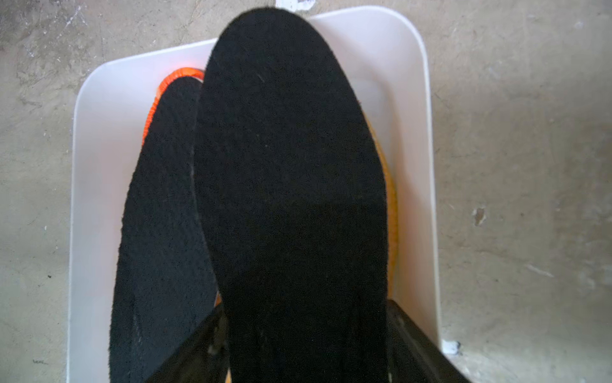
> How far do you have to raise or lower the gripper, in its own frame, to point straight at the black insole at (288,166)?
up 0.06 metres
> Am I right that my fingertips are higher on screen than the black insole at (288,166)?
no
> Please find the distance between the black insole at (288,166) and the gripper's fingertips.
about 0.06 metres
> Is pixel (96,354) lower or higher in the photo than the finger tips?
lower
